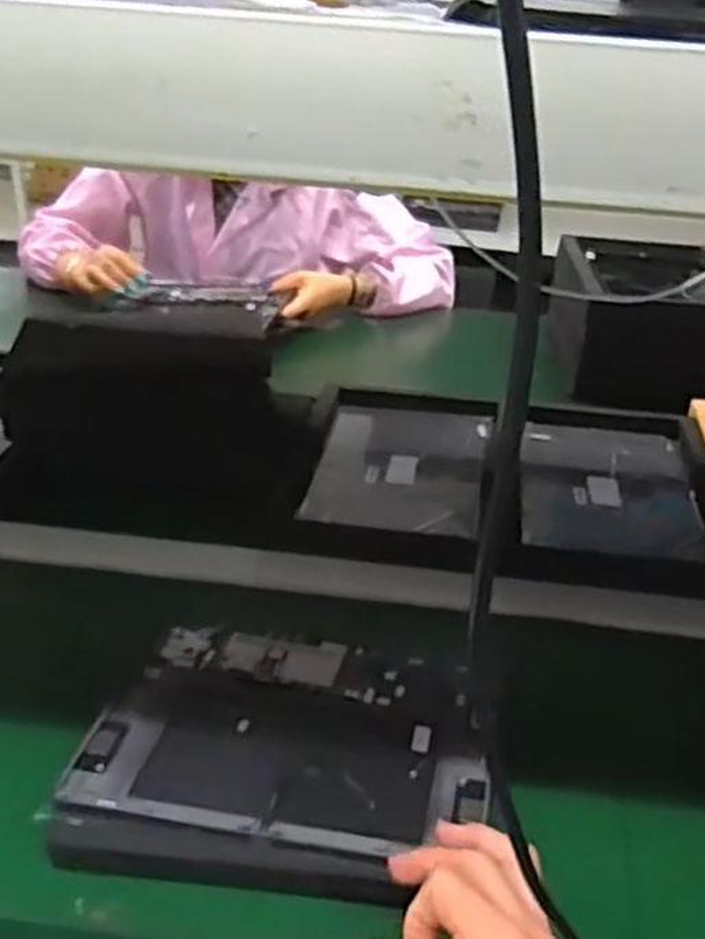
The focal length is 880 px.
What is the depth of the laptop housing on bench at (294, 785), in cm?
56.3
